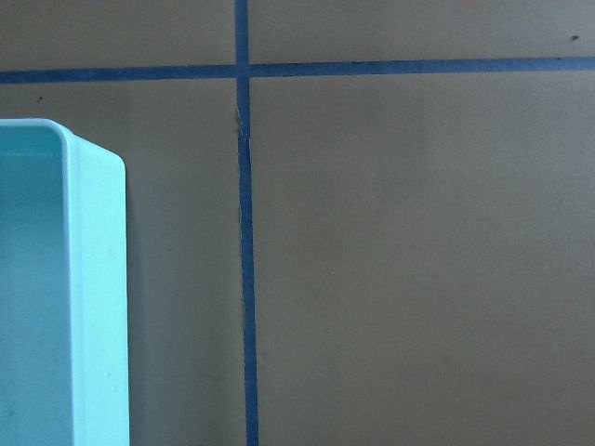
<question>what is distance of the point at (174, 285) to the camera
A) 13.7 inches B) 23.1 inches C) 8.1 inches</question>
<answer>A</answer>
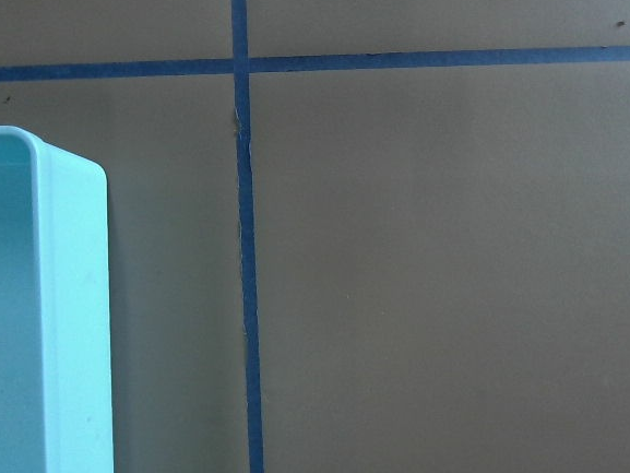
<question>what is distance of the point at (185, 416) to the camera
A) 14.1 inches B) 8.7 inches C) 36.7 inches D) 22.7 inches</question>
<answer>A</answer>
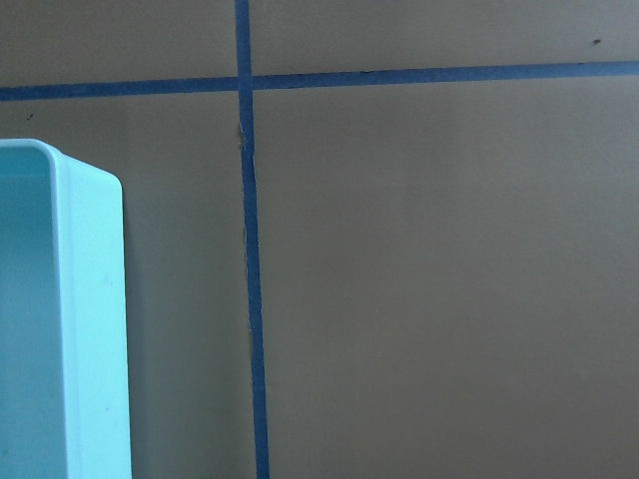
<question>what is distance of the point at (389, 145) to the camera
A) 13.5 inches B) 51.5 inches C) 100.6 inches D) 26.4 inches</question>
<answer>A</answer>
